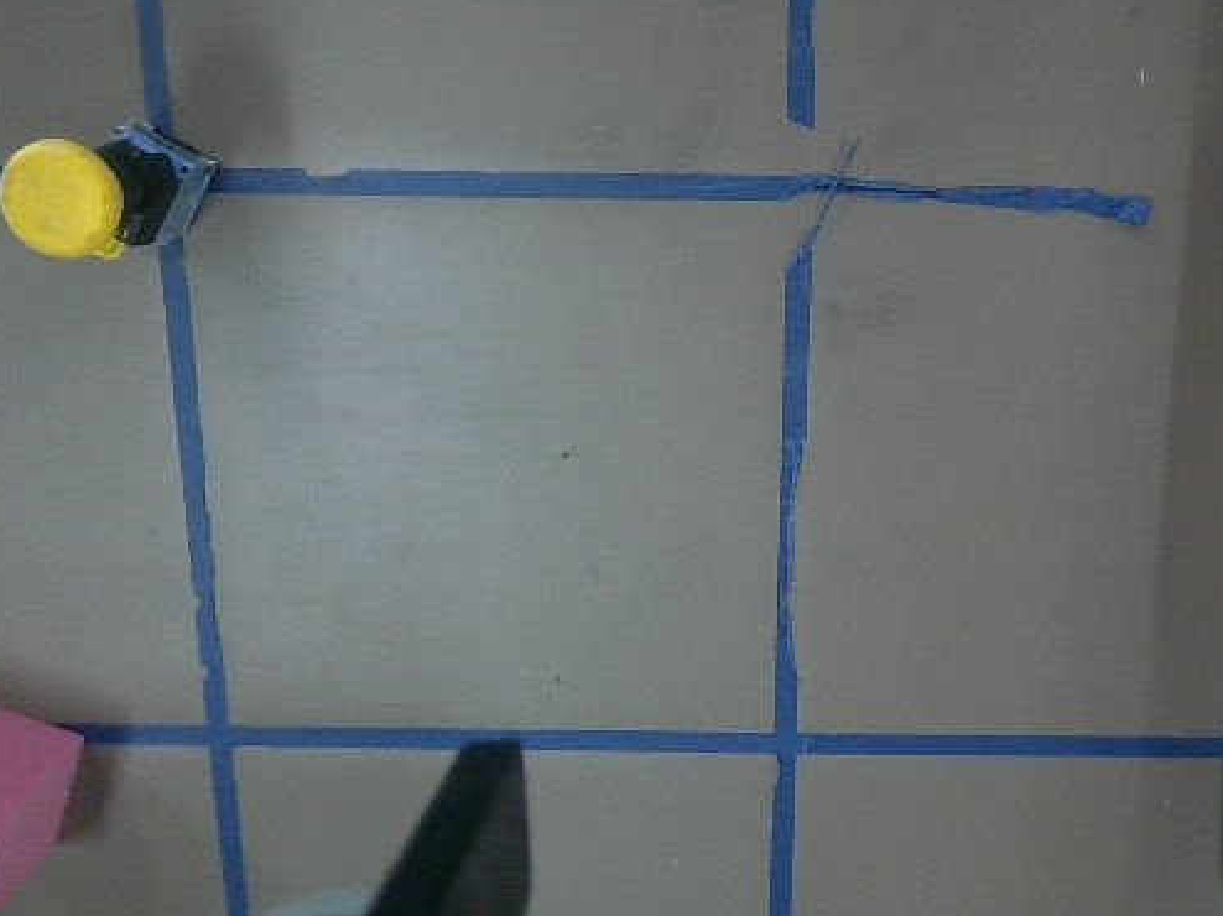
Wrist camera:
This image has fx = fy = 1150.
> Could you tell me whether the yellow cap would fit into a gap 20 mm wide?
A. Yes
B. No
B. No
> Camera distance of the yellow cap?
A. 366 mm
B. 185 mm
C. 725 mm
A. 366 mm
